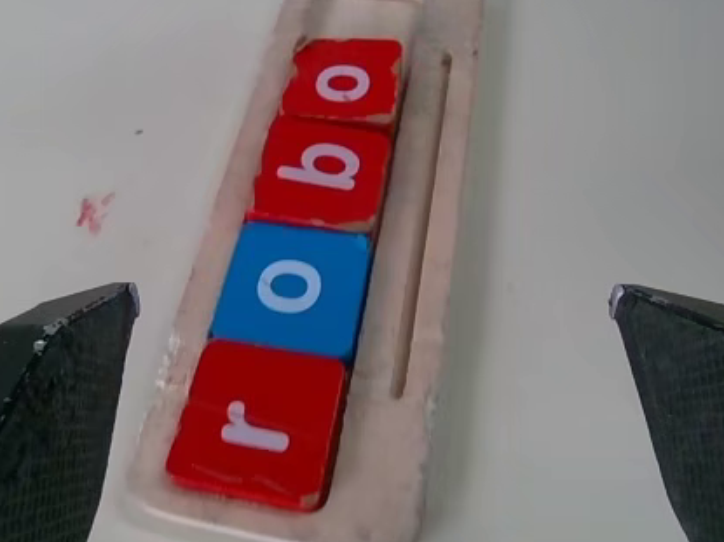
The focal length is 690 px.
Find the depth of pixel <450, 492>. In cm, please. approx. 13.9 centimeters
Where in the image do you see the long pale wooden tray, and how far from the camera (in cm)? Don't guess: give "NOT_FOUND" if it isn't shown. <435, 272>, 16.1 centimeters
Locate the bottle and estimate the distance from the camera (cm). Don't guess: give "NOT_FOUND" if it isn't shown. NOT_FOUND
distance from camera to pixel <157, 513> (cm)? approx. 13.3 centimeters
